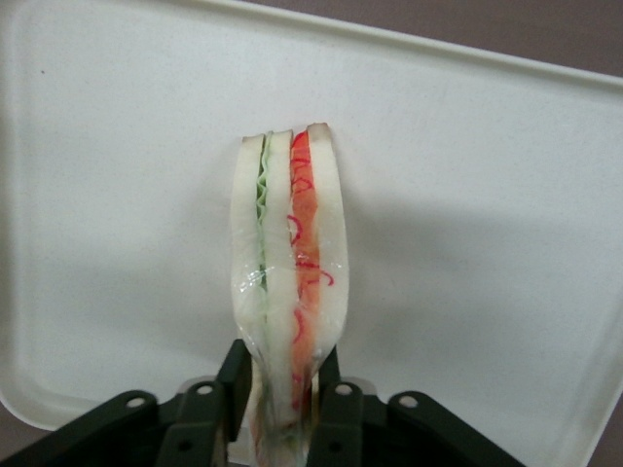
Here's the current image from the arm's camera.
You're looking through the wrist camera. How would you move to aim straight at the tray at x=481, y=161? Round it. Right: 0.10 meters, up: 0.09 meters.
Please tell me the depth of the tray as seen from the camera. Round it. Roughly 0.20 meters.
